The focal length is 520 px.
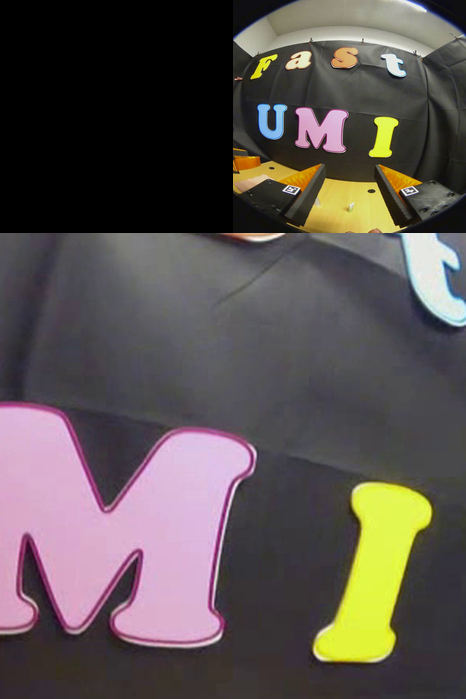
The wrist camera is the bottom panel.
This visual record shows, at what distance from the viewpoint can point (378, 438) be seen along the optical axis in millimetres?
727

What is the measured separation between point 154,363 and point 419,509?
449 millimetres

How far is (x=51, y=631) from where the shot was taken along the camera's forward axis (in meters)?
0.568

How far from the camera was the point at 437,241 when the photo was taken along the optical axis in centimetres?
82.1

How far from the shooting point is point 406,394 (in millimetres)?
753

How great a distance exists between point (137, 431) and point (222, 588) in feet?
0.814

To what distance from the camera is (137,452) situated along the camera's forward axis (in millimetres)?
597

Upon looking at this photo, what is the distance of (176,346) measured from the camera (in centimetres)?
62.0

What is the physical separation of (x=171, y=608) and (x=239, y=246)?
1.841ft

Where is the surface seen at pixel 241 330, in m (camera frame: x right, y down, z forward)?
(0.017, -0.202, 0.656)

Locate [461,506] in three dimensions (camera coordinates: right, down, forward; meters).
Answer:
(0.380, 0.060, 0.787)

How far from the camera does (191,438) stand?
616mm

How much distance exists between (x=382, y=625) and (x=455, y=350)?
521mm

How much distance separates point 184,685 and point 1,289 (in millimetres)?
622

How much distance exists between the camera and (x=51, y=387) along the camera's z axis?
565 millimetres

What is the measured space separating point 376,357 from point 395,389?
2.36 inches

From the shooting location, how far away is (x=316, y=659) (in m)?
0.677

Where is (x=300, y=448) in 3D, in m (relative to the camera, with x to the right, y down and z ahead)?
(0.090, -0.027, 0.679)
